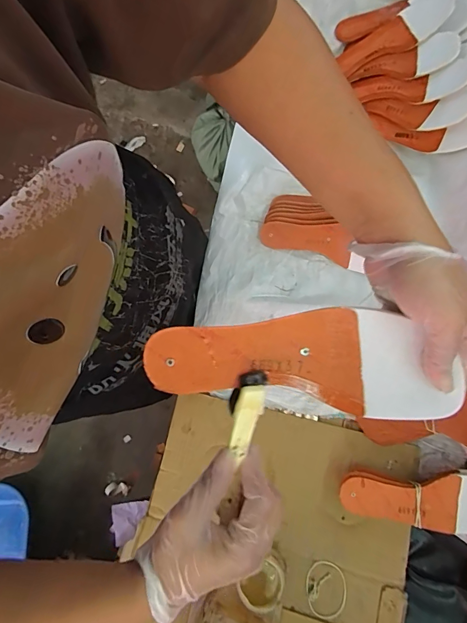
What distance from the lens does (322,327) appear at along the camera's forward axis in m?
0.289

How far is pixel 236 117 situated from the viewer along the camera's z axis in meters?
0.313

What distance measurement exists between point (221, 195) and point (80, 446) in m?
1.103

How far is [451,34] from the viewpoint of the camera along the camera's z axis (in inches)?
25.24

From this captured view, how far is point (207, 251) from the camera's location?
27.86 inches

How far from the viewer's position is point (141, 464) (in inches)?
53.96

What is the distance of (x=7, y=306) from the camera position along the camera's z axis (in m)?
0.201

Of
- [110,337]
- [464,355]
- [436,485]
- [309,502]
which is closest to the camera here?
[464,355]

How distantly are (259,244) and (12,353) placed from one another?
22.14 inches

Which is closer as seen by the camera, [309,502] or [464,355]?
[464,355]

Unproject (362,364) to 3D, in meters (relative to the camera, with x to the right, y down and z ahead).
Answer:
(0.100, 0.041, 0.288)

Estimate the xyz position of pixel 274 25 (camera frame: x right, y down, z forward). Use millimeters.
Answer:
(29, -205, 263)

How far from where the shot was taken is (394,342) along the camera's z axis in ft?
0.916

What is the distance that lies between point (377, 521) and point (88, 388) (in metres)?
0.523

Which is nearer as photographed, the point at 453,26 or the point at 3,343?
the point at 3,343

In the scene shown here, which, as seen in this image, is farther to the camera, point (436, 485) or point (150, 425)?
point (150, 425)

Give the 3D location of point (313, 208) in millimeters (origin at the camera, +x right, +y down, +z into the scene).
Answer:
(147, -189, 678)

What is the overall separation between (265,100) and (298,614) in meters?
0.728

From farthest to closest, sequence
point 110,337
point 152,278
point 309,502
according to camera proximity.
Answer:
point 309,502 > point 152,278 > point 110,337

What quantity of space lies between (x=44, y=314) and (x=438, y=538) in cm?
68.8

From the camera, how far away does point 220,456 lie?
0.991 feet

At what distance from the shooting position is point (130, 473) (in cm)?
136.5

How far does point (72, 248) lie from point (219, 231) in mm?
508
